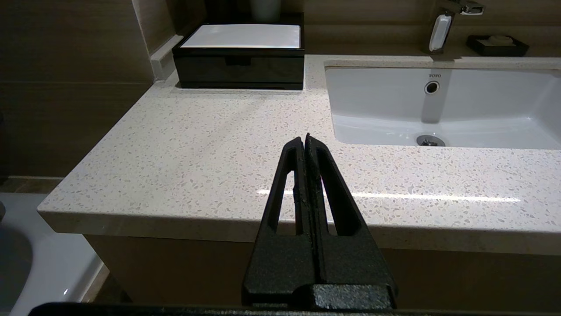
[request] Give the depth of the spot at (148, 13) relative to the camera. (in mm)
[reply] 487 millimeters.
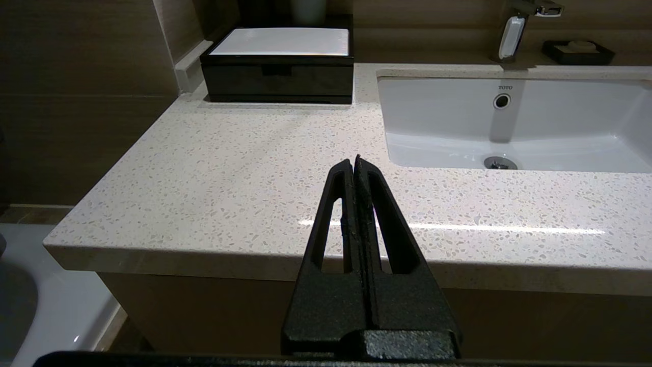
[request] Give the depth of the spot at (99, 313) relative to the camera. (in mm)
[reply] 486 millimeters.
